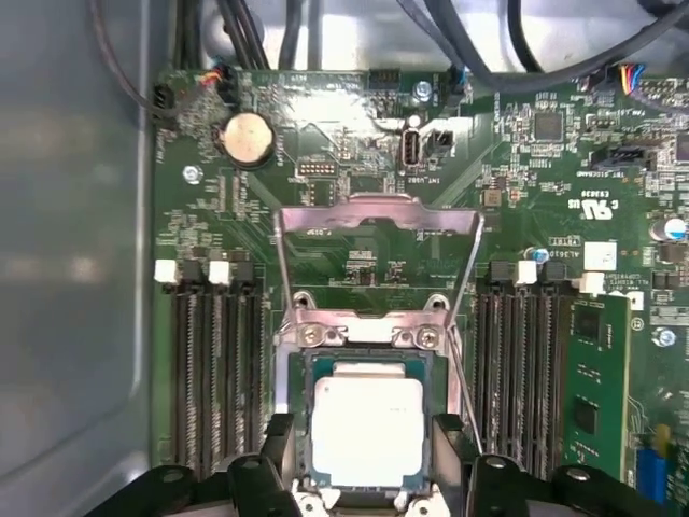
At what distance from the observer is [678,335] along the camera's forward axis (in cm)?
17.4

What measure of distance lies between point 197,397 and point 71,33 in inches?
5.36

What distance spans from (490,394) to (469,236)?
0.214 ft

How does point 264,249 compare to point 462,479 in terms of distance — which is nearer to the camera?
point 462,479

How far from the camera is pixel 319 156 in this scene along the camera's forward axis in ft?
0.58

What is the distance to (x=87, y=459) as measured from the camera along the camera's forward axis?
140 millimetres

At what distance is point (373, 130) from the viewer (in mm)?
176

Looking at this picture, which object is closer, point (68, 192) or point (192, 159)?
point (68, 192)

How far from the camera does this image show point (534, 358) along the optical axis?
0.565ft

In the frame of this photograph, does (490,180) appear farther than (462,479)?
Yes

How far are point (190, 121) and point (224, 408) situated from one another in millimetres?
121

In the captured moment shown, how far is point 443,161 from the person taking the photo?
17.6cm

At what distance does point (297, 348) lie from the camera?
0.572ft

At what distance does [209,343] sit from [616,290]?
6.65 inches

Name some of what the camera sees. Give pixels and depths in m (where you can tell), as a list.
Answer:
- motherboard (507, 162): 0.175 m
- cpu cover (378, 212)

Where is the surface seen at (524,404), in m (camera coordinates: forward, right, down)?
(0.173, 0.074, 0.057)

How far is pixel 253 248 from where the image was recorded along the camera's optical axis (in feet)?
0.58

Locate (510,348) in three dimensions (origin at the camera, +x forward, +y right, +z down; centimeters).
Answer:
(17.3, 6.8, 3.4)
